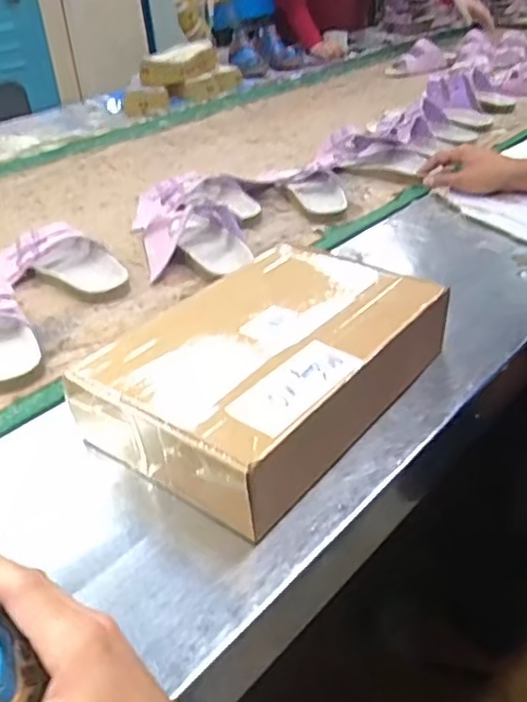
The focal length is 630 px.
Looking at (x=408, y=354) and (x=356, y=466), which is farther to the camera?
(x=408, y=354)

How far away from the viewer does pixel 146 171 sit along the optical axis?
1204 millimetres

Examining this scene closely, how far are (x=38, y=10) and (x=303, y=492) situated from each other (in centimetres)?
159.2

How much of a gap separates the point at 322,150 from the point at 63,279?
2.007 ft

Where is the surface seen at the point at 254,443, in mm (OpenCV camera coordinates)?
(-6, 64, 437)

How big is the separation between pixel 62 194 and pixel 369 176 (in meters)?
0.54

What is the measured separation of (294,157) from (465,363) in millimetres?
729

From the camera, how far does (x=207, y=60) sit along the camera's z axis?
183.5 centimetres

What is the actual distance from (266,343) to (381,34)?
7.926 ft

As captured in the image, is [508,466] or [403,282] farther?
[508,466]

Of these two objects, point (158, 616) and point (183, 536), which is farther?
point (183, 536)

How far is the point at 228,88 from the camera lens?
1762mm

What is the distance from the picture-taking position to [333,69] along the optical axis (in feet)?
6.88

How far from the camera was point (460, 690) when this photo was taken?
1.05 metres

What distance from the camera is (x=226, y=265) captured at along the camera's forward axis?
0.81m

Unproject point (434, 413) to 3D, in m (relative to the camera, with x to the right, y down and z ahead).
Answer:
(0.152, 0.056, 0.559)

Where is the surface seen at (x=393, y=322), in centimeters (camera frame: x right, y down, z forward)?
(11.4, -2.5, 55.2)

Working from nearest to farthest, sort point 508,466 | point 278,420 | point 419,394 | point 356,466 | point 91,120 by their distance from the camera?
point 278,420 < point 356,466 < point 419,394 < point 508,466 < point 91,120

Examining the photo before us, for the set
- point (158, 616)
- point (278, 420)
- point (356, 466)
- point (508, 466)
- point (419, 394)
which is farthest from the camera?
point (508, 466)

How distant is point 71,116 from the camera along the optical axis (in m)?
1.62

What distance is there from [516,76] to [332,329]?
1.38m

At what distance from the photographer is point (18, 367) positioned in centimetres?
65.0

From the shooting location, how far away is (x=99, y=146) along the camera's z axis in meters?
1.42
